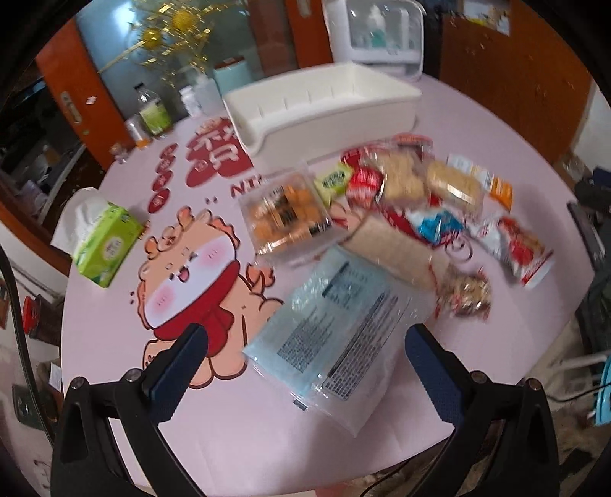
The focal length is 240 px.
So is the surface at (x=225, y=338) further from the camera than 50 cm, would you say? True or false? False.
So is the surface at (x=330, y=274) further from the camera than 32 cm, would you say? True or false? False.
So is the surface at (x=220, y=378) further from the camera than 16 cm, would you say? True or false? True.
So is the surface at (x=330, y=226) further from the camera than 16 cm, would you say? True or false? True.
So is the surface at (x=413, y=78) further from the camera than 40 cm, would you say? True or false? True.
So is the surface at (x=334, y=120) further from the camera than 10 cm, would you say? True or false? True.
